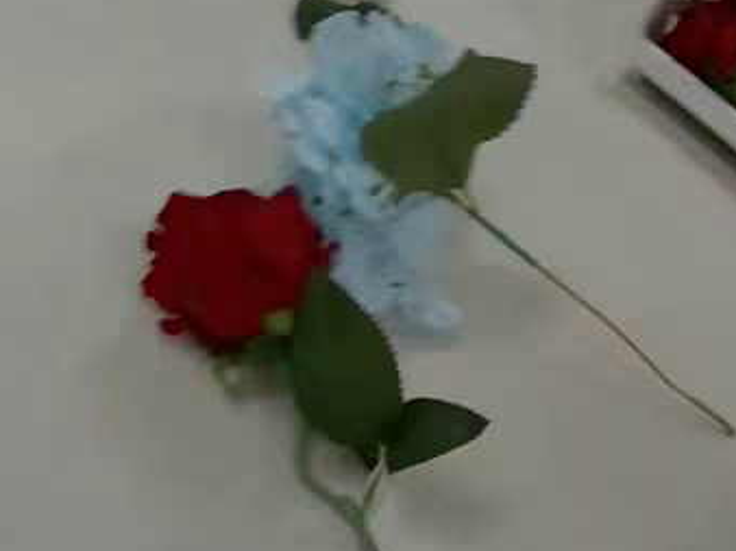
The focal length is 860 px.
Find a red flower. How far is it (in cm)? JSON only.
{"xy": [231, 262], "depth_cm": 33.3}
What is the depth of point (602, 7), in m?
0.819
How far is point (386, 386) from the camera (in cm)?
34.2
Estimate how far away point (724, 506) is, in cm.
47.0
